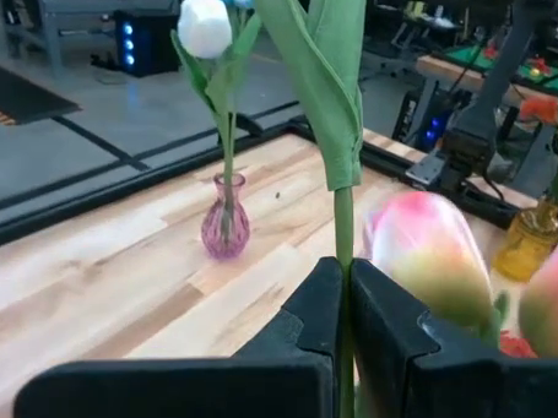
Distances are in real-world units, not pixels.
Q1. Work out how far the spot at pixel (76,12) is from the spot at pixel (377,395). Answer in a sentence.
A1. Measured in 3D, the distance from the spot at pixel (76,12) to the spot at pixel (377,395) is 3.8 meters.

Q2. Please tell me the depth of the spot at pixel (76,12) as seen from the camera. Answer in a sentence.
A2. The image puts the spot at pixel (76,12) at a depth of 3.2 meters.

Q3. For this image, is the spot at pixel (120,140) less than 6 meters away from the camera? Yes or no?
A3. Yes

